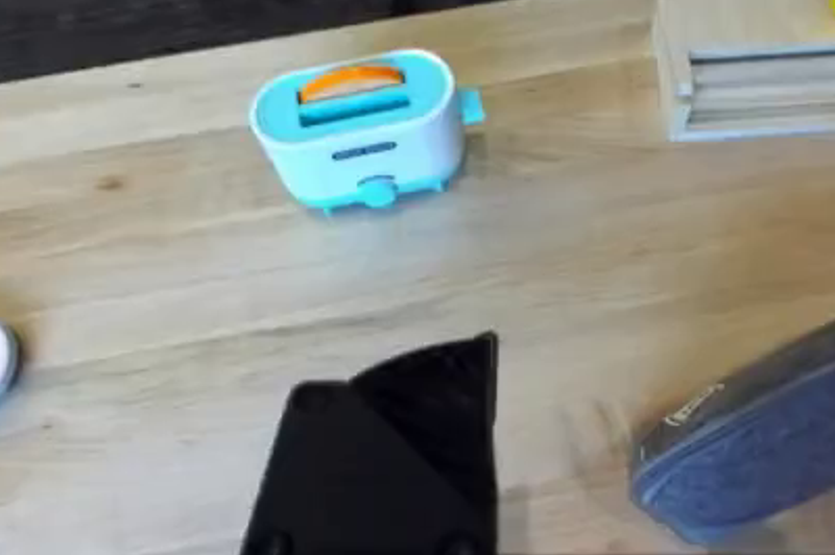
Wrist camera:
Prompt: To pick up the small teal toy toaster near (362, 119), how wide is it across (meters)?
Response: About 0.099 meters

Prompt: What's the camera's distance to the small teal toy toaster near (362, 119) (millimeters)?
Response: About 492 millimeters

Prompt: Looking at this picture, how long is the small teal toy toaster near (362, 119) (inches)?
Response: About 5.7 inches

